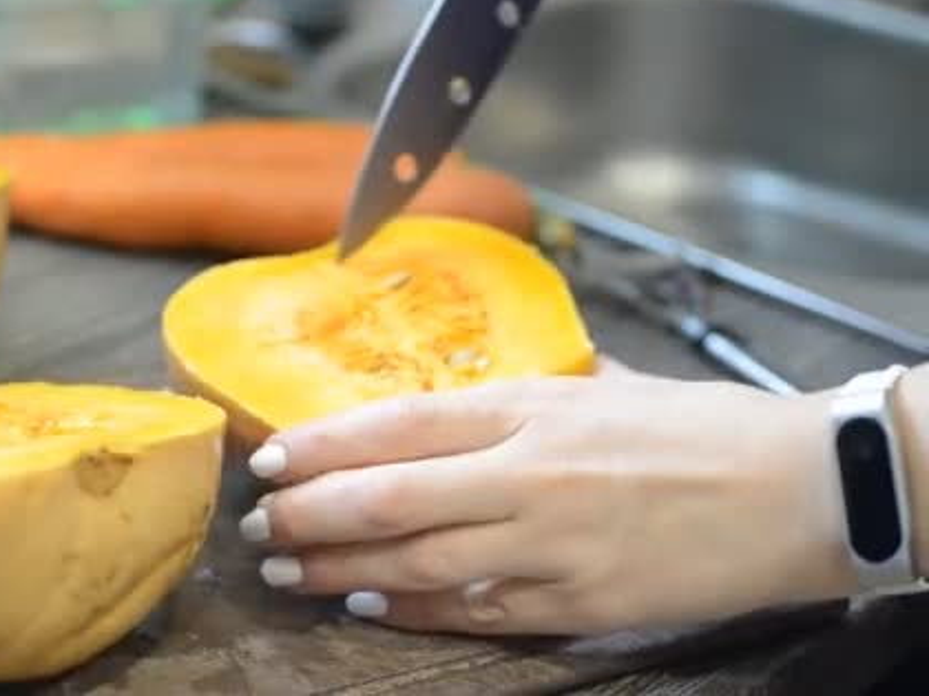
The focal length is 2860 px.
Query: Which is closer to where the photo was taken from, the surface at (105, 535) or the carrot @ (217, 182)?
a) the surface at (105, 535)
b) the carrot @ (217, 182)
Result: a
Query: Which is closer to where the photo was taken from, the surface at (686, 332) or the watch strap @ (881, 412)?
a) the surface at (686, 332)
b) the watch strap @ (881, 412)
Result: b
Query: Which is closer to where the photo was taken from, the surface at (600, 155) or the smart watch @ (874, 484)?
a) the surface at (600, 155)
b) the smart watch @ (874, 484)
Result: b
